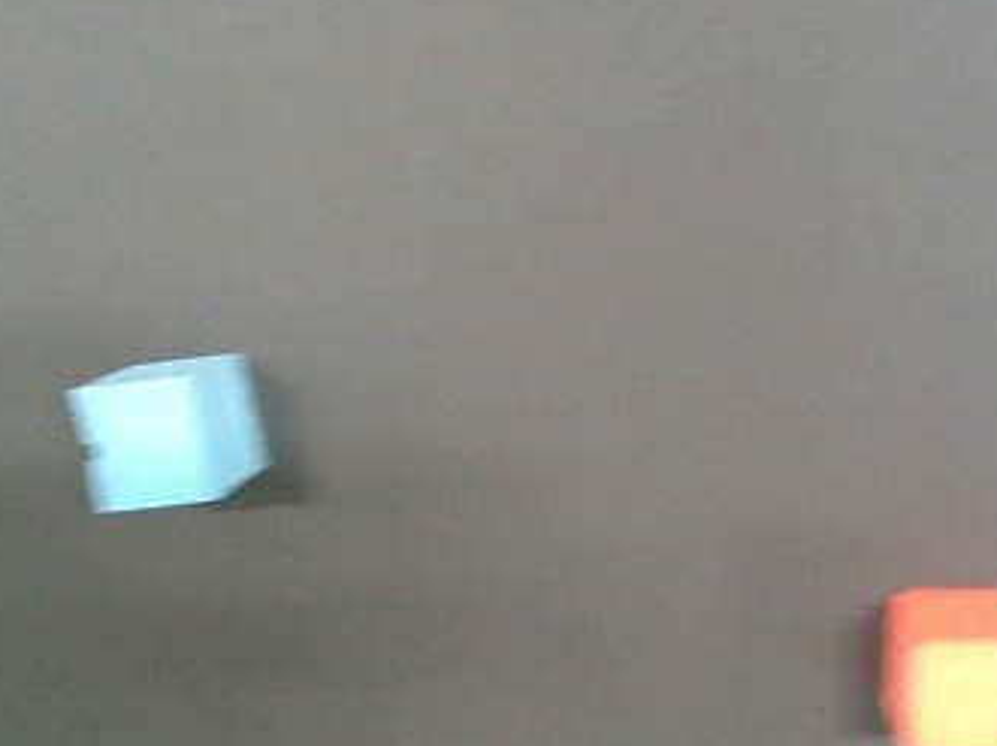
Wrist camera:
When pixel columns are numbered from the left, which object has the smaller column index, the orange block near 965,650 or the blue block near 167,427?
the blue block
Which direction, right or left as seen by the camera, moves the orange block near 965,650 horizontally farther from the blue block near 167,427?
right
